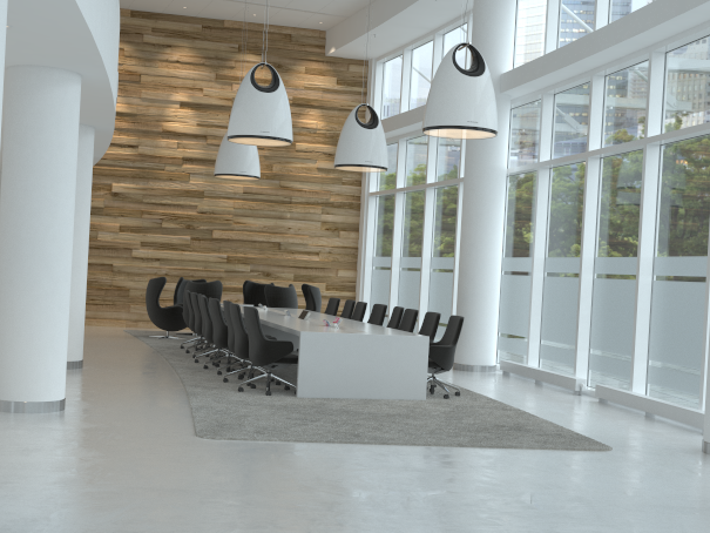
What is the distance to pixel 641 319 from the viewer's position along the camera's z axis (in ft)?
40.5

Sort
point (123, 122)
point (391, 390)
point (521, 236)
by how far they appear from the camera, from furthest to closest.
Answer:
1. point (123, 122)
2. point (521, 236)
3. point (391, 390)

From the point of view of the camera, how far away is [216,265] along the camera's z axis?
22457 mm

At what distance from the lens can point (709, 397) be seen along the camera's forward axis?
914cm

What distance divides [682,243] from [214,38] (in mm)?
13467

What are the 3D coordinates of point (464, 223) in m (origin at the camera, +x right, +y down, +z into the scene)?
(1.69, -0.66, 16.18)

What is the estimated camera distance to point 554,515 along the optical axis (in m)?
6.34

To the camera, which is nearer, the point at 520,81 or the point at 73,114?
the point at 73,114

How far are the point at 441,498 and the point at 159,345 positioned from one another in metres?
11.4

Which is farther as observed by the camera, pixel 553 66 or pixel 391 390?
pixel 553 66

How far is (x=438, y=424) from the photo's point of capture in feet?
32.5

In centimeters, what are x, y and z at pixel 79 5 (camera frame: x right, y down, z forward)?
(-186, -176, 704)

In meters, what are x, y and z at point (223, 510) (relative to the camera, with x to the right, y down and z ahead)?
(-0.76, 1.41, 6.00)

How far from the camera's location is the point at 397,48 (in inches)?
861

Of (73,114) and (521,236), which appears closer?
(73,114)

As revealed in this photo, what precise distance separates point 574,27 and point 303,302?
32.7 ft

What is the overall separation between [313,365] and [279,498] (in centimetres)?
508

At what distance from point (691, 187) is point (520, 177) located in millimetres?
5046

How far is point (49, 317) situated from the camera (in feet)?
30.7

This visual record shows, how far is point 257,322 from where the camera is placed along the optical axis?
11.5m

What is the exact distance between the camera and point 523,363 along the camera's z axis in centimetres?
1594

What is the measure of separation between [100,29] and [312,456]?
3.84 metres

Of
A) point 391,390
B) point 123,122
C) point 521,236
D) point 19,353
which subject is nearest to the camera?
point 19,353
